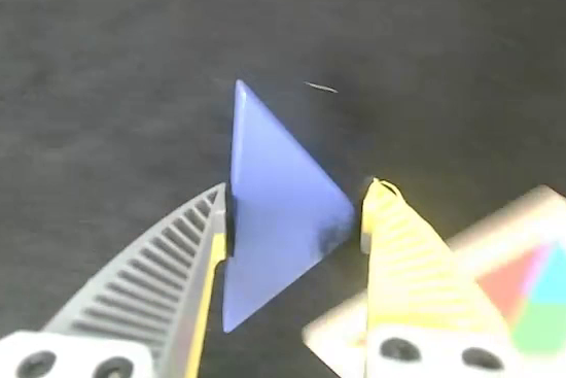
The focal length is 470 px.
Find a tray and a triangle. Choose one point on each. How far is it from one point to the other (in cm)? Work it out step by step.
Tray: pixel (503, 232), depth ≈ 18.7 cm
Triangle: pixel (277, 197), depth ≈ 13.2 cm
Gap across the image ≈ 9.4 cm
Depth gap = 18.7 − 13.2 = 5.5 cm
Straight-line distance = √(gap across the image² + depth gap²) = √(9.4² + 5.5²) = 10.9 cm
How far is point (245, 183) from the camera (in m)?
0.128
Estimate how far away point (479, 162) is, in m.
0.173
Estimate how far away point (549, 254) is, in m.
0.191
